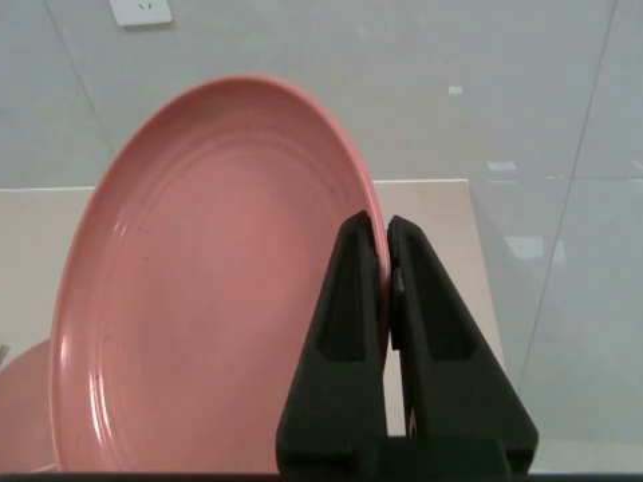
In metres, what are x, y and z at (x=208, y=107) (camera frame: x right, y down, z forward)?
(-0.044, -0.052, 0.172)

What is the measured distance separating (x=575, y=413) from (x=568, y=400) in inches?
2.08

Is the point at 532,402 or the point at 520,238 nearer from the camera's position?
the point at 520,238

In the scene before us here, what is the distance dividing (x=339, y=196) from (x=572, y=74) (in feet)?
1.87

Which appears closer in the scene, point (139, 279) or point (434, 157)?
point (139, 279)

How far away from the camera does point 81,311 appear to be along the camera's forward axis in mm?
197

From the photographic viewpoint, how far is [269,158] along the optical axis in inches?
6.43

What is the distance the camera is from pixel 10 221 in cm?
79.7

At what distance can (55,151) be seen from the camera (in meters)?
0.80

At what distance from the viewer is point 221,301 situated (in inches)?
6.84

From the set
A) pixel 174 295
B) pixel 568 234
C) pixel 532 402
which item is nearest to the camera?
pixel 174 295

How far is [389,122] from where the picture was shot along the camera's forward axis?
0.66 meters

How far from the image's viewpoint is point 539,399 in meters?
0.99

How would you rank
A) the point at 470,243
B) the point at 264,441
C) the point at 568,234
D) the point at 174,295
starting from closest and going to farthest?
the point at 264,441, the point at 174,295, the point at 470,243, the point at 568,234

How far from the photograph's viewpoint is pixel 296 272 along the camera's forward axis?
15.5 centimetres

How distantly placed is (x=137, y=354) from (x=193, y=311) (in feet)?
0.11

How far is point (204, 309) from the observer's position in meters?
0.18

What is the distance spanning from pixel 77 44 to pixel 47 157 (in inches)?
10.03

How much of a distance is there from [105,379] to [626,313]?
35.48 inches

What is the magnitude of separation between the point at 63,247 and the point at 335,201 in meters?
0.69

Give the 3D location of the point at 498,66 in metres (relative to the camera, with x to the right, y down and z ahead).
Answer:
(0.238, -0.236, 0.572)

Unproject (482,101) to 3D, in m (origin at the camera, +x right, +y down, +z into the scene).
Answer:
(0.228, -0.199, 0.605)

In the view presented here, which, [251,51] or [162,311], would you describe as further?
[251,51]
